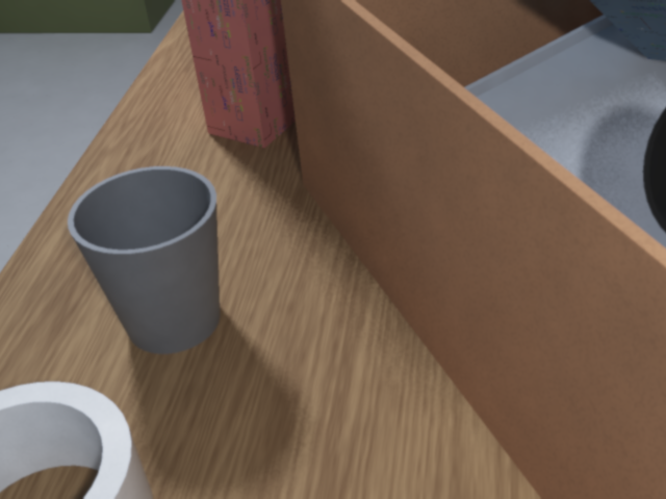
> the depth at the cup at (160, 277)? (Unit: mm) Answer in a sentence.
Looking through the camera, the cup at (160, 277) is about 427mm away.
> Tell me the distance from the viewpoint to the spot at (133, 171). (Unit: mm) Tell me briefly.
The camera is separated from the spot at (133, 171) by 470mm.
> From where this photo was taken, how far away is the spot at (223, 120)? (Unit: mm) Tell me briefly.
The spot at (223, 120) is at a depth of 641mm.
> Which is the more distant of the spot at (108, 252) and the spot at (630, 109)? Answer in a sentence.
Depth comparison of the spot at (108, 252) and the spot at (630, 109): the farther is the spot at (630, 109).
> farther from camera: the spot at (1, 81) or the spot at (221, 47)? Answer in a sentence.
Comparing the spot at (1, 81) with the spot at (221, 47), the object at greater depth is the spot at (1, 81).
